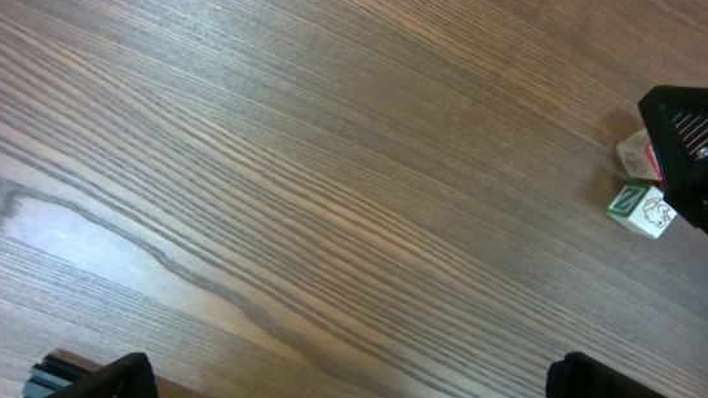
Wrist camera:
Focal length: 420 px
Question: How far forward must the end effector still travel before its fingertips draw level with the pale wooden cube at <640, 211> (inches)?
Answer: 8.4 in

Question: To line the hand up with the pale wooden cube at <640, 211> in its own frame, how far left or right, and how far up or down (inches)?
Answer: Right by 8.2 in / down by 2.1 in

